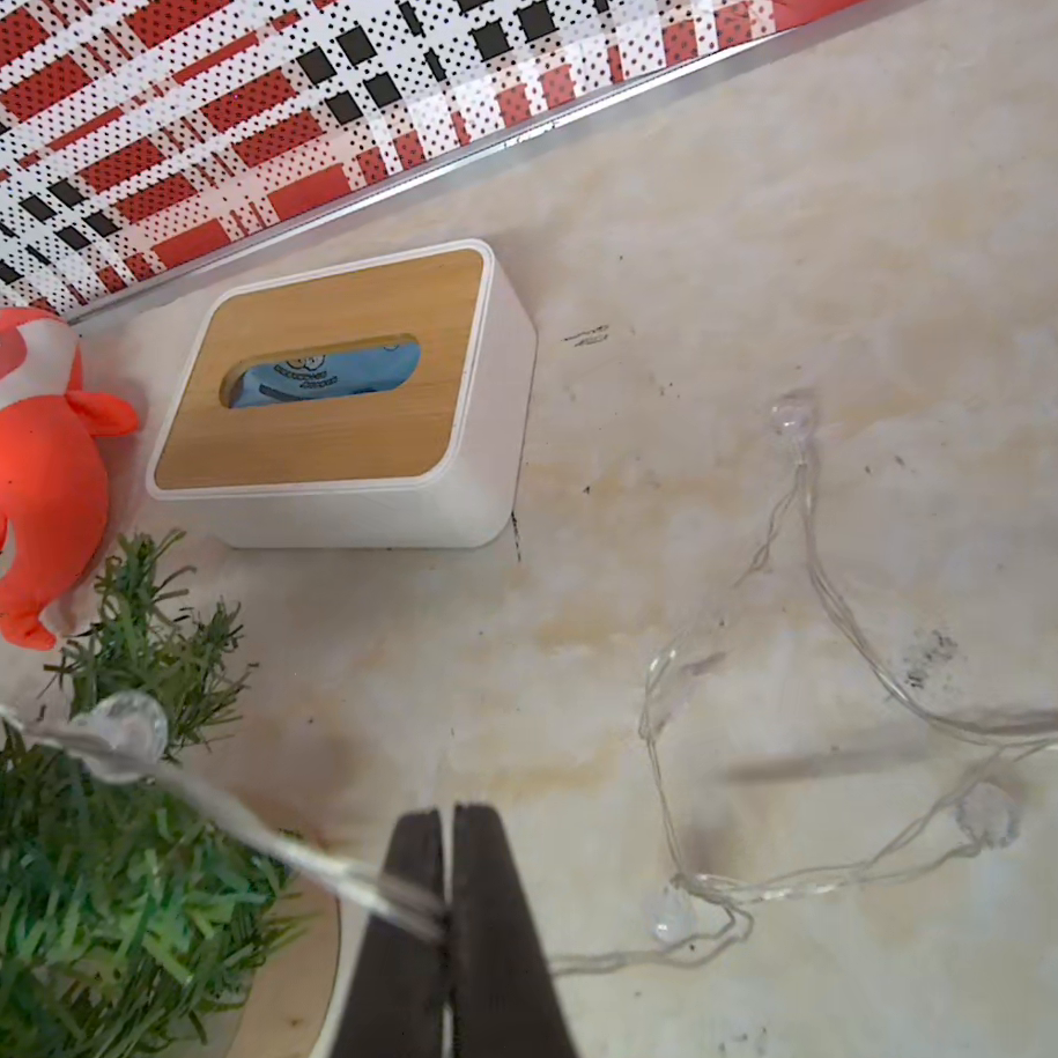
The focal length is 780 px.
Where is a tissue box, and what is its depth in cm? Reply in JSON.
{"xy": [390, 465], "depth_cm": 32.8}
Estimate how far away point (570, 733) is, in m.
0.30
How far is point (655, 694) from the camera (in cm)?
29.5
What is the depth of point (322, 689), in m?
0.36
